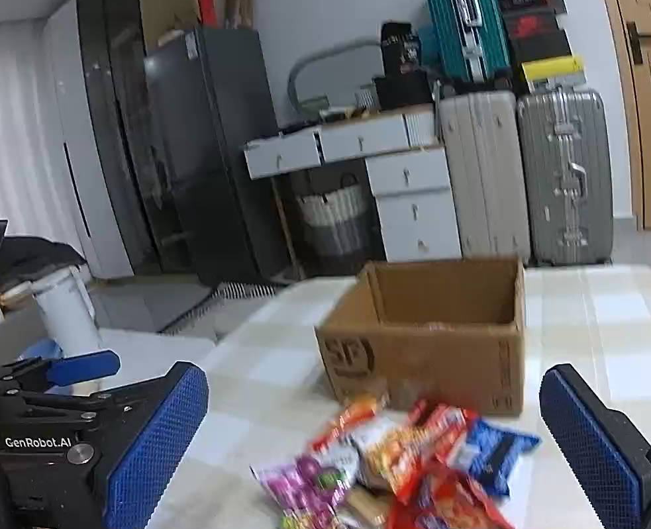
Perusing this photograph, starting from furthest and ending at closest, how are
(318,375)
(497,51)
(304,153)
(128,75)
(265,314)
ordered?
(128,75) → (304,153) → (497,51) → (265,314) → (318,375)

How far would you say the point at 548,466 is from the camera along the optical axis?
0.29 metres

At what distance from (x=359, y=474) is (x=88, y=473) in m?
0.30

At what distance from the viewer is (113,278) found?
136.71 inches

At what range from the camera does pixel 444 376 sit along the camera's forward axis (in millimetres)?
382

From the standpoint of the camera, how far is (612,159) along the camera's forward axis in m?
1.75

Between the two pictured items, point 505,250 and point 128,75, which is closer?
point 505,250

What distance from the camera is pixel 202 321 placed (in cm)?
220.3

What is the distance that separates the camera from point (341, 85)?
2295 millimetres

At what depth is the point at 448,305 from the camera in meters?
0.53

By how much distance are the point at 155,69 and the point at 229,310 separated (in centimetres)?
163.7

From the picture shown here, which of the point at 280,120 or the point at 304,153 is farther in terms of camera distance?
the point at 280,120

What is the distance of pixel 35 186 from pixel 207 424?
12.587 feet

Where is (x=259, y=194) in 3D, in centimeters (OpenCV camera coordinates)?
(-40.9, -42.0, 244.1)

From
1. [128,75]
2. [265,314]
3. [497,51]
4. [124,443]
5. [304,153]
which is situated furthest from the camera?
[128,75]

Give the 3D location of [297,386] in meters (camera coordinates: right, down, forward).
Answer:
(-0.040, 0.167, 0.542)

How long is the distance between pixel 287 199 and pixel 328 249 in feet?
1.36

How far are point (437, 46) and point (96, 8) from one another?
2.78 metres

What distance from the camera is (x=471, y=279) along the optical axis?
0.50 metres

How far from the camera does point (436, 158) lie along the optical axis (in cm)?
173.4

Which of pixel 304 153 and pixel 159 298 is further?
pixel 159 298

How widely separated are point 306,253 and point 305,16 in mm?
1527

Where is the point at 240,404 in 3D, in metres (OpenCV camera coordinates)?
(-0.119, 0.190, 0.522)
